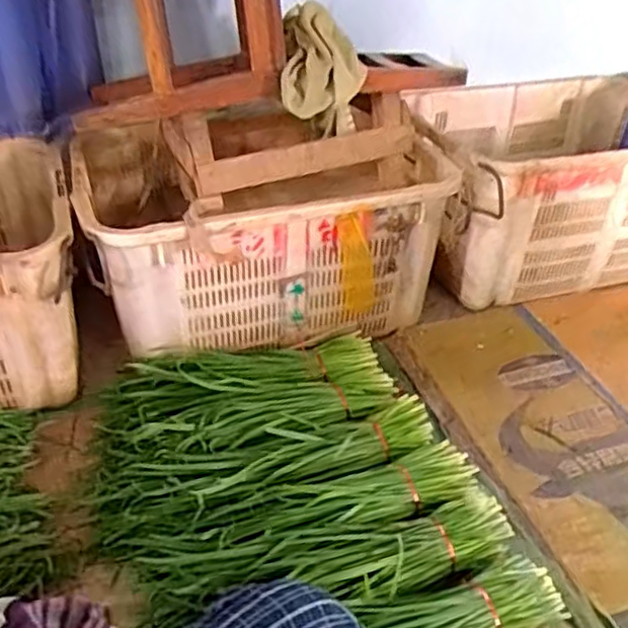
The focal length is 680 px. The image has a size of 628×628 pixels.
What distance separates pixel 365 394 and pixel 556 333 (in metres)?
0.472

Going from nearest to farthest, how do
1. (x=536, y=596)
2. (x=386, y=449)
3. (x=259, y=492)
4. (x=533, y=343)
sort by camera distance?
1. (x=536, y=596)
2. (x=259, y=492)
3. (x=386, y=449)
4. (x=533, y=343)

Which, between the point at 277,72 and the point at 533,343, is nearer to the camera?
the point at 277,72

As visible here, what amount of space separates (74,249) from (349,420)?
0.519 metres

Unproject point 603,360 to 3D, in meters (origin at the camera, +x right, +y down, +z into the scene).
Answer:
(0.560, 0.089, 1.330)

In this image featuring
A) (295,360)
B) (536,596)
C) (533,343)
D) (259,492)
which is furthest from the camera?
(533,343)

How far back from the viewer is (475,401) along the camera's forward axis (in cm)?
125.5

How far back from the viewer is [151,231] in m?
1.026

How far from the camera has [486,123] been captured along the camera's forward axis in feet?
5.495

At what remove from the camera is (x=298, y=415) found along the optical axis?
1.098m

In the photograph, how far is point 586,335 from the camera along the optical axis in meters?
1.390

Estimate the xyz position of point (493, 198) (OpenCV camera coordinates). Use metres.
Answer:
(0.333, -0.215, 1.266)

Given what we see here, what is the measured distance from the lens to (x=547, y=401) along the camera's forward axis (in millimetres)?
1248

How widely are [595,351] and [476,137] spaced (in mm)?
646

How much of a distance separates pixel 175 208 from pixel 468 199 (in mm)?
628

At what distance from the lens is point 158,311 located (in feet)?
3.753

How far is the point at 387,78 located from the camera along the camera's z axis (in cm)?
109.3

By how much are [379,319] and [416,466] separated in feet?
1.301

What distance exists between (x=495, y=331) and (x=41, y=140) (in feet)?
3.106

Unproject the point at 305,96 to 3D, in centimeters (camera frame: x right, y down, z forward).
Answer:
(-1.3, -32.9, 102.7)

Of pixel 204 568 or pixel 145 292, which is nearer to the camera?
pixel 204 568

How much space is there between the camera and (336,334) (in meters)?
1.322

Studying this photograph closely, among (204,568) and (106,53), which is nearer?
(204,568)
